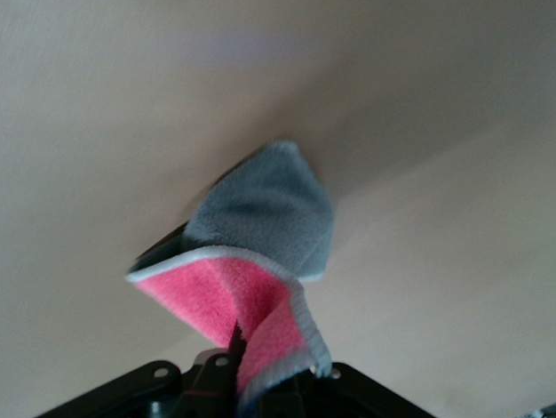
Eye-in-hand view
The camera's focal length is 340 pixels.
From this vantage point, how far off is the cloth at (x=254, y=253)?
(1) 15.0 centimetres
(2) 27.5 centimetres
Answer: (1) 15.0 centimetres
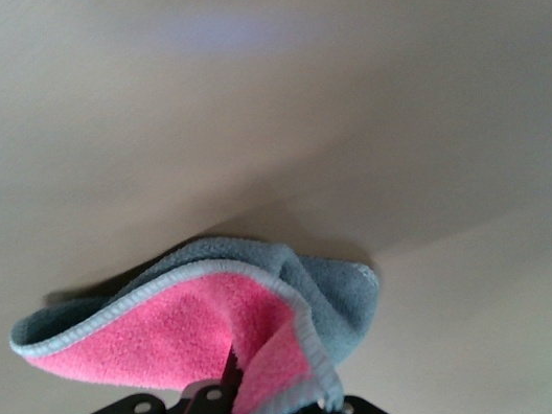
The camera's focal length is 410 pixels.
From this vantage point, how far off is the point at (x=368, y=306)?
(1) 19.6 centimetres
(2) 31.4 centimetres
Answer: (1) 19.6 centimetres
